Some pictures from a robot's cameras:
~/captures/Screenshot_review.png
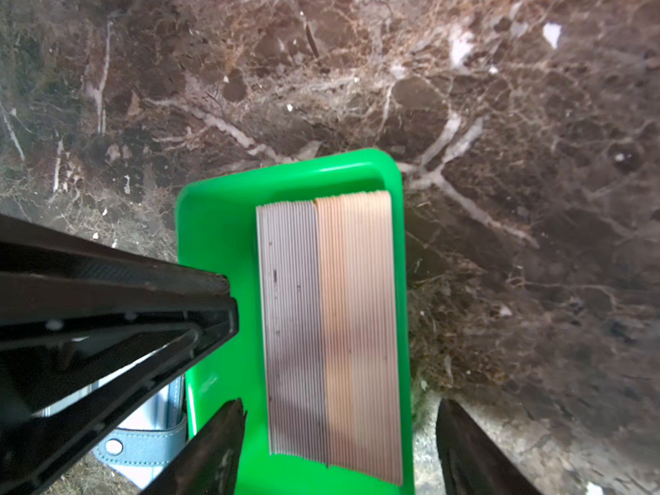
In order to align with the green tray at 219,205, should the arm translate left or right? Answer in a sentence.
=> Aligning the TCP with the green tray at 219,205 requires a shift to the left.
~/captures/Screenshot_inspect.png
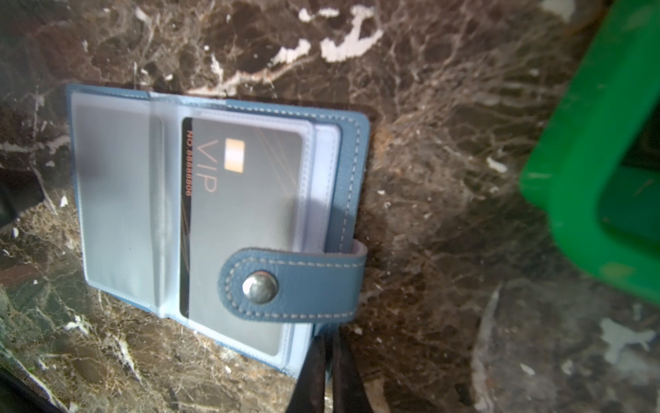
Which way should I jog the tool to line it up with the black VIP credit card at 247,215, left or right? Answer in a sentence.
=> The side of the gripper that the black VIP credit card at 247,215 is on is the left.
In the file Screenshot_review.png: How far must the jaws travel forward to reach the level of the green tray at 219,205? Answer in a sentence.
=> The fingertips would come level with the green tray at 219,205 after a forward move of 5 cm.
